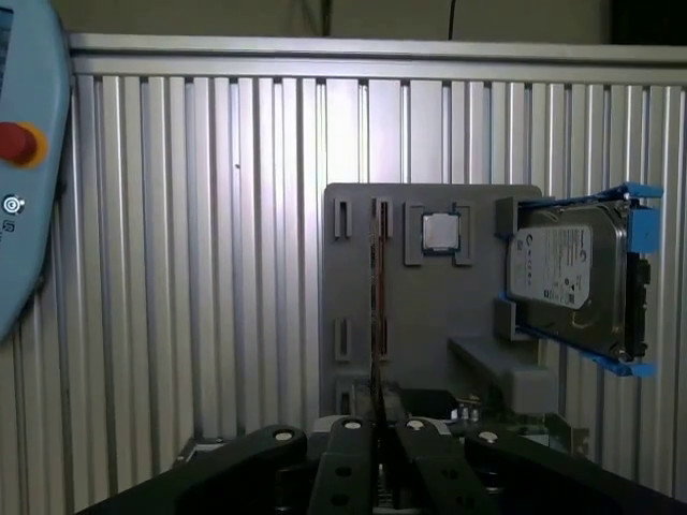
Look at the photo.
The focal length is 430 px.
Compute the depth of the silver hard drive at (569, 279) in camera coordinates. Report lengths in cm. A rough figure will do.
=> About 30 cm.
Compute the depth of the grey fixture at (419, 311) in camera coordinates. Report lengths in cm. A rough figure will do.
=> About 39 cm.
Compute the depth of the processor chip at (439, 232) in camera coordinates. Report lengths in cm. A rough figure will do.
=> About 38 cm.
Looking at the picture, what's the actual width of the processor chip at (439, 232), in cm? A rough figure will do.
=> About 3 cm.
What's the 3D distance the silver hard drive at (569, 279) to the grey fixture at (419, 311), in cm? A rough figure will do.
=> About 13 cm.
